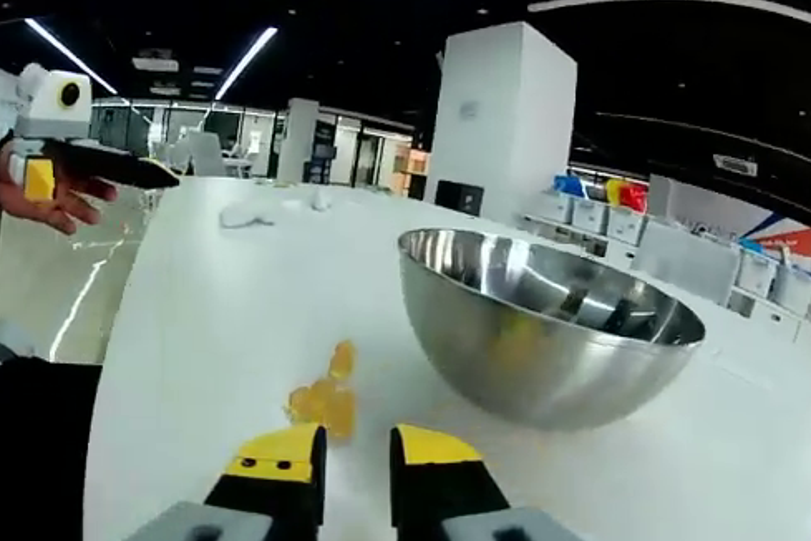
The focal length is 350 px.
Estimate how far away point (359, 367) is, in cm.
22.5
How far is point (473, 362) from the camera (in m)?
0.139
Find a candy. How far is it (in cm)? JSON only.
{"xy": [325, 394], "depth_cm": 19.1}
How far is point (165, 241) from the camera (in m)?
0.441
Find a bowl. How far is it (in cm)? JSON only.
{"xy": [549, 344], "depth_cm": 10.9}
